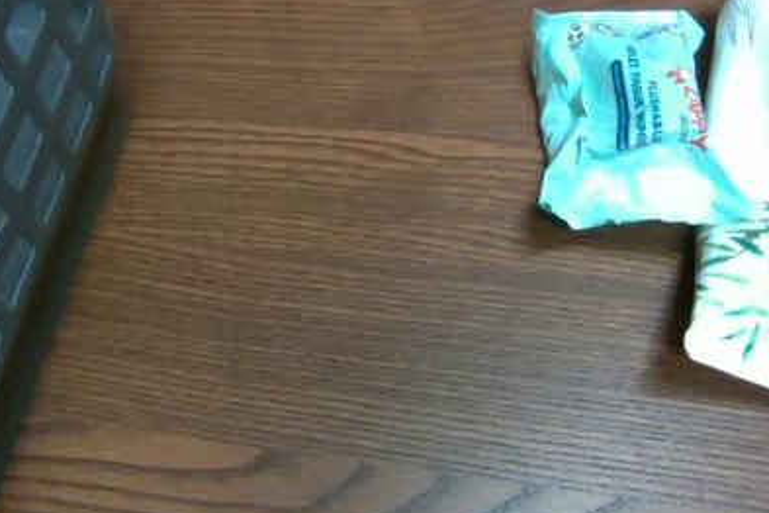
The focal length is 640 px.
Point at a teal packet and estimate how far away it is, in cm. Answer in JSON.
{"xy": [631, 167], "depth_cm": 24.9}
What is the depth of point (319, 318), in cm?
27.1
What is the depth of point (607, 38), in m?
0.279
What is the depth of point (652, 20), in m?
0.288
